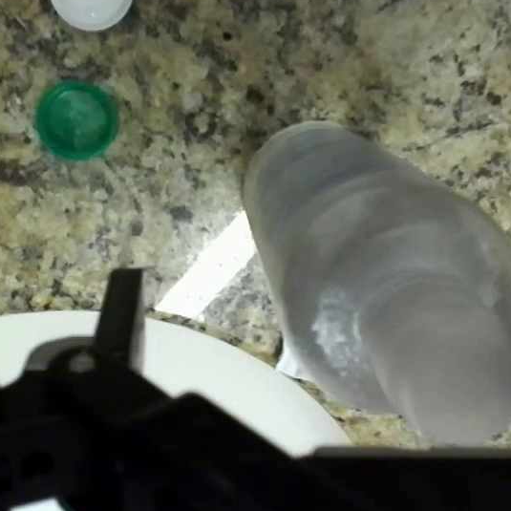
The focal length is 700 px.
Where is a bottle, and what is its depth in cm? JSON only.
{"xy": [388, 262], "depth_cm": 14.7}
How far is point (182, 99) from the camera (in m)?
0.270
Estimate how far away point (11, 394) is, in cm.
11.3
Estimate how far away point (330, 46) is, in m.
0.265
